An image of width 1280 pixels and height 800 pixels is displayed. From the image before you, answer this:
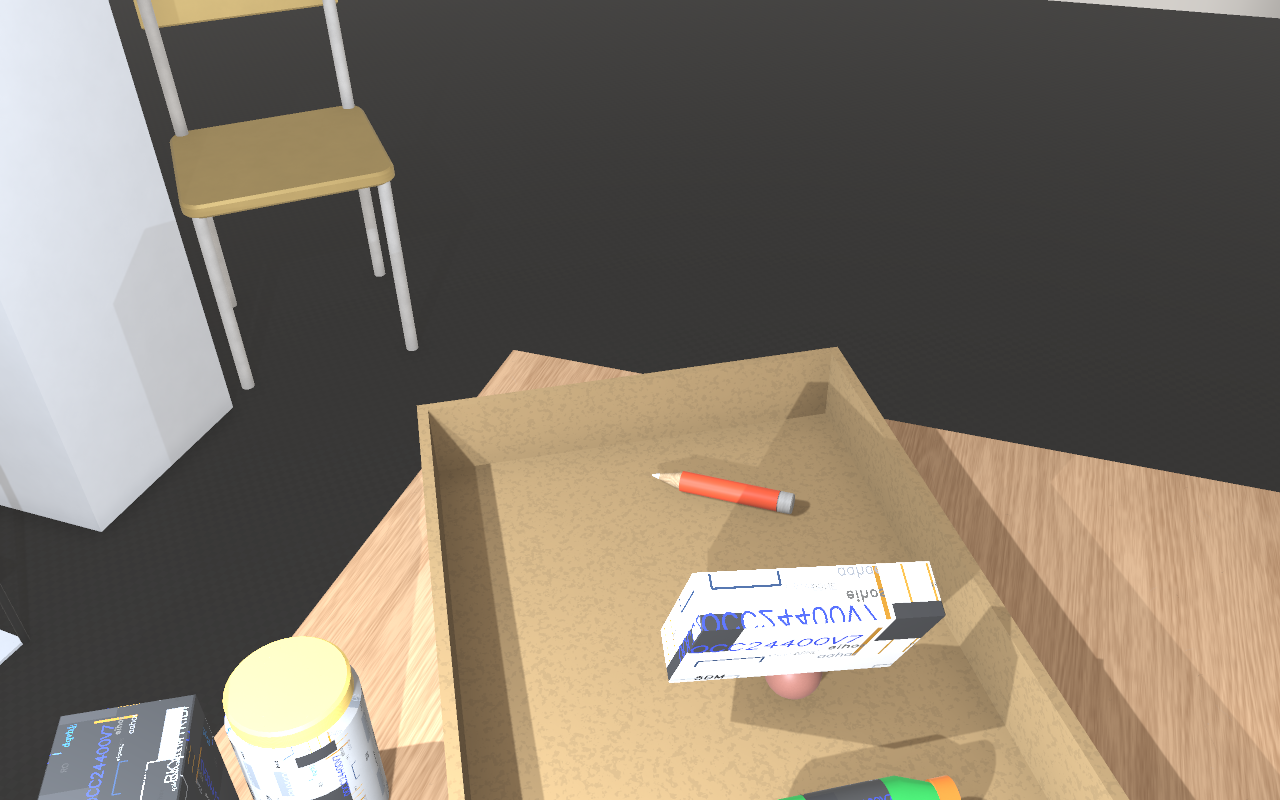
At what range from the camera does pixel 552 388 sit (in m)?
1.00

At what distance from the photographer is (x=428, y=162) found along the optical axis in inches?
135.02

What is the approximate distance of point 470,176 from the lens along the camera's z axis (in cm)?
334.2

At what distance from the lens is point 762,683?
815 millimetres

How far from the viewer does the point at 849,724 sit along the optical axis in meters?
0.79

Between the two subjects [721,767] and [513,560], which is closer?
[721,767]

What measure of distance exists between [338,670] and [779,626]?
0.27 m

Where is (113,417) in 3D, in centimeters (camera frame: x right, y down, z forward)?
(-100.4, 3.3, 207.3)

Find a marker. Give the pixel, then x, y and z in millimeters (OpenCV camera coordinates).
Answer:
(730, 491), at (80, 81, 965)

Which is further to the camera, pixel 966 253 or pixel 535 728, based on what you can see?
pixel 966 253

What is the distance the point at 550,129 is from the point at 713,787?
3.12 meters

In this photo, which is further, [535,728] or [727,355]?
[727,355]

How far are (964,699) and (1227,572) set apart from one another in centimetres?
27.8

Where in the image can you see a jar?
[302, 724]

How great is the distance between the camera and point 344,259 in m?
2.94

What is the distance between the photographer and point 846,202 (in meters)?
3.15

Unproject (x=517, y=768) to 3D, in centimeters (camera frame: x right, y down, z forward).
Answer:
(-8.6, 25.8, 76.1)

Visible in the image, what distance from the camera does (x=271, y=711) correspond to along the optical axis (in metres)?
0.64

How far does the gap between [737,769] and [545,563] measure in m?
0.25
